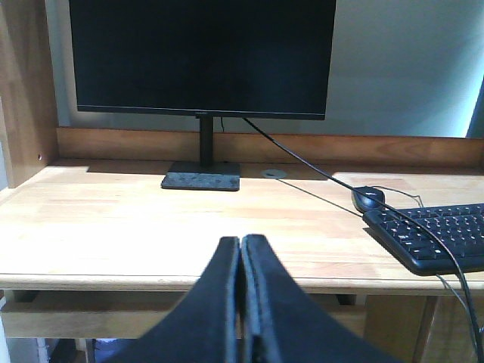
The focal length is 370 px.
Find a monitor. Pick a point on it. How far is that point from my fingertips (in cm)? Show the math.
Where the fingertips would meet: at (243, 262), depth ≈ 12.0 cm
Monitor: at (200, 57), depth ≈ 77.3 cm
Ahead = object depth - fingertip depth = 77.3 - 12.0 = 65.3 cm
Right of the fingertips ≈ -8.8 cm
Down from the fingertips ≈ -26.2 cm
Total distance = √(ahead² + right² + down²) = √(65.3² + (-8.8)² + (-26.2)²) = 70.9 cm
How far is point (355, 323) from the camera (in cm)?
55.5
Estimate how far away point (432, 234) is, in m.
0.592
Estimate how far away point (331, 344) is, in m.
0.062
